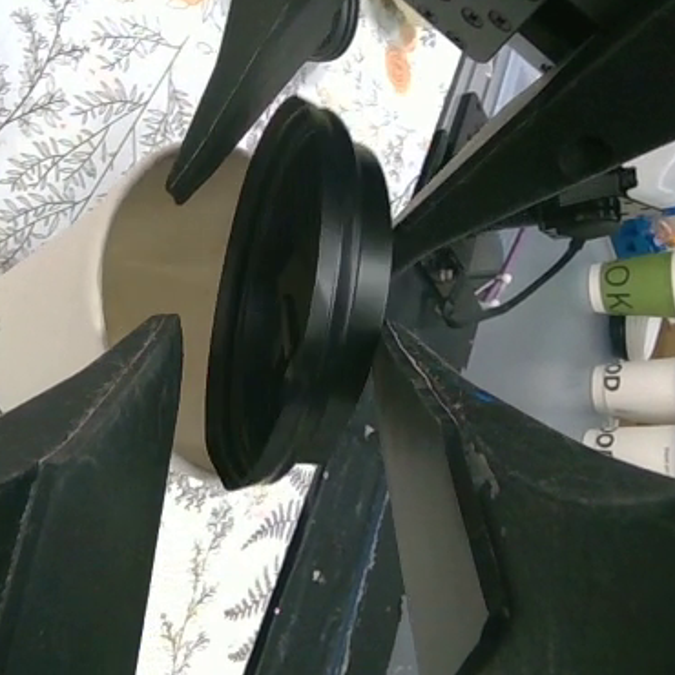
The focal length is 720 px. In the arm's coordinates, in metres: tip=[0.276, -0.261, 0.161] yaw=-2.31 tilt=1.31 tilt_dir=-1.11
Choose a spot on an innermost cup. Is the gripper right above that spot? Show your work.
Innermost cup: pixel (148, 228)
Where the gripper would land: (242, 338)
Gap right in the picture ≈ 0.006 m, after correcting for the viewing angle (in raw pixels, the point is left of the landing spot)
Gap up in the picture ≈ 0.032 m
Picture right, in the arm's axes = (cos(yaw), sin(yaw)) = (cos(-2.31), sin(-2.31)) = (-0.674, -0.739)
Picture up, in the arm's axes = (-sin(yaw), cos(yaw)) = (0.739, -0.674)
Move = gap right × picture right + gap up × picture up = 0.006 × (-0.674, -0.739) + 0.032 × (0.739, -0.674) = (0.020, -0.026) m
Target = tip + move = (0.276, -0.261) + (0.020, -0.026) = (0.296, -0.287) m
Length of the move = √(0.020² + (-0.026)²) = 0.033 m
Lined up (within 0.02 m)? 0.033 ≥ 0.02, so no
